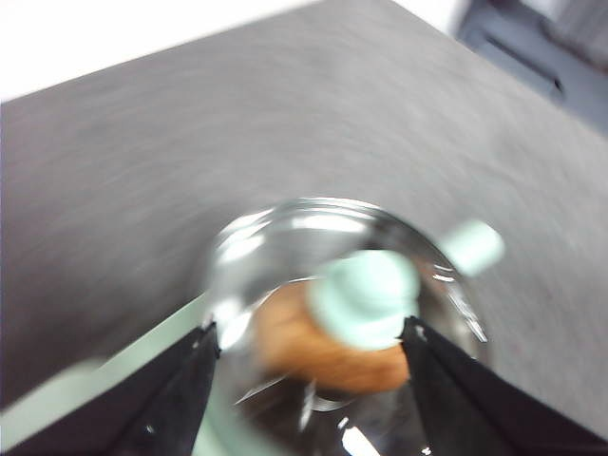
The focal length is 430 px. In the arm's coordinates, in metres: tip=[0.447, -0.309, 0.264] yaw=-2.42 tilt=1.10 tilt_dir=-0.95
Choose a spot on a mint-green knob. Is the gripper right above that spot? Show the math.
Mint-green knob: at (364, 294)
Going straight down, the gripper lands at: (271, 434)
Offset right in the picture ~ 0.031 m
Offset up in the picture ~ 0.045 m
Picture right, in the arm's axes = (cos(yaw), sin(yaw)) = (cos(-2.42), sin(-2.42)) = (-0.751, -0.661)
Picture up, in the arm's axes = (-sin(yaw), cos(yaw)) = (0.661, -0.751)
Move = offset right * picture right + offset up * picture up = 0.031 * (-0.751, -0.661) + 0.045 * (0.661, -0.751) = (0.006, -0.054) m
Target = tip + move = (0.447, -0.309) + (0.006, -0.054) = (0.453, -0.363) m
Distance to move = sqrt(0.006**2 + (-0.054)**2) = 0.054 m
Lined up (within 0.02 m)? 0.054 >= 0.02, so no
